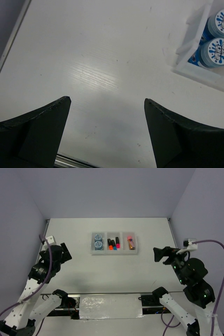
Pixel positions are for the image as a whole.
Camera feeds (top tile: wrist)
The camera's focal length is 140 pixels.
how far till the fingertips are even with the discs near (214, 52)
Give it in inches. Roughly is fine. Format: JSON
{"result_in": 6}
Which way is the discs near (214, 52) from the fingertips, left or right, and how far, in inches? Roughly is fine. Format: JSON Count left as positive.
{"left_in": -9}
